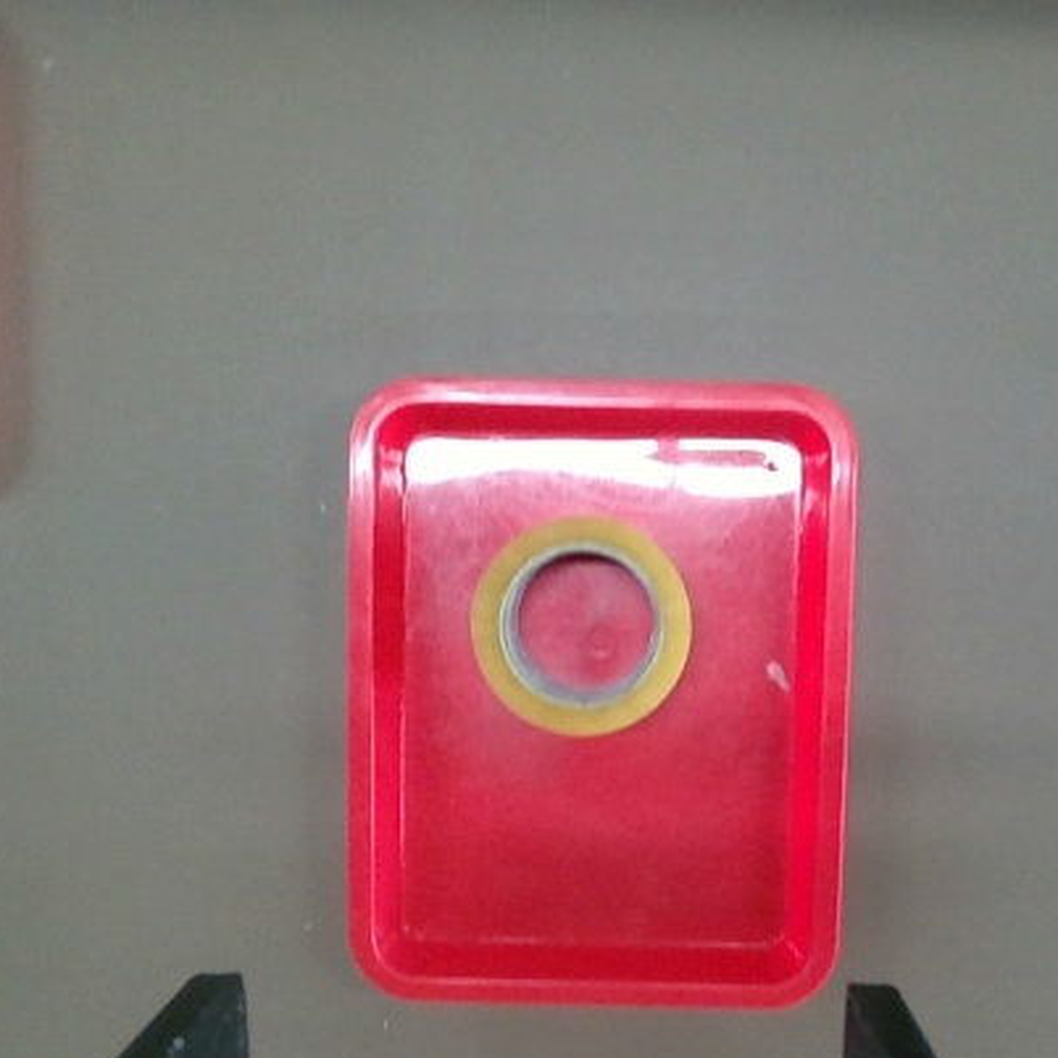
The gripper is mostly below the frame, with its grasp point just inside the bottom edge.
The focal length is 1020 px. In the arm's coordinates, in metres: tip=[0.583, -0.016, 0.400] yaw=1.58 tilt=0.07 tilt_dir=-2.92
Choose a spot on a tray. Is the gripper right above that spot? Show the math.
Tray: at (811, 790)
Spot straight below the gripper: (606, 722)
Gap right in the picture ≈ 0.111 m
Gap up in the picture ≈ -0.044 m
Picture right, in the arm's axes = (cos(yaw), sin(yaw)) = (cos(1.58), sin(1.58)) = (-0.009, 1.000)
Picture up, in the arm's axes = (-sin(yaw), cos(yaw)) = (-1.000, -0.009)
Move = gap right × picture right + gap up × picture up = 0.111 × (-0.009, 1.000) + (-0.044) × (-1.000, -0.009) = (0.043, 0.111) m
Target = tip + move = (0.583, -0.016) + (0.043, 0.111) = (0.626, 0.095) m
Length of the move = √(0.043² + 0.111²) = 0.119 m
Lined up (within 0.02 m)? 0.119 ≥ 0.02, so no
